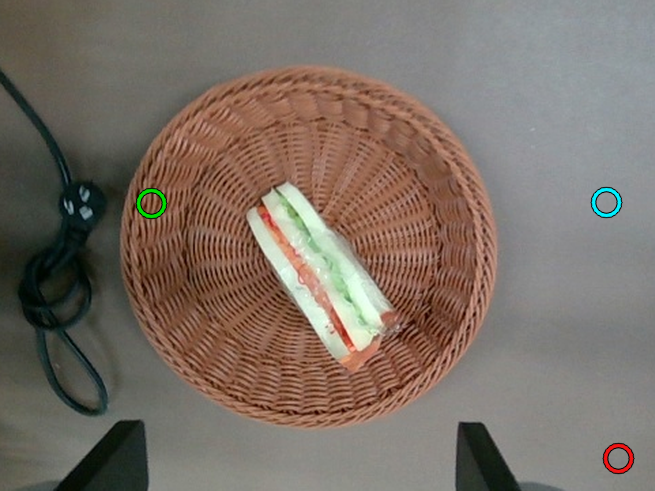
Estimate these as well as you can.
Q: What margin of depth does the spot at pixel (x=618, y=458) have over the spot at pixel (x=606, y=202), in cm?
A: 7 cm
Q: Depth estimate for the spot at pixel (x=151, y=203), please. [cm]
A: 41 cm
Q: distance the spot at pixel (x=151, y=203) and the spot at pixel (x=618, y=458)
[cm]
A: 50 cm
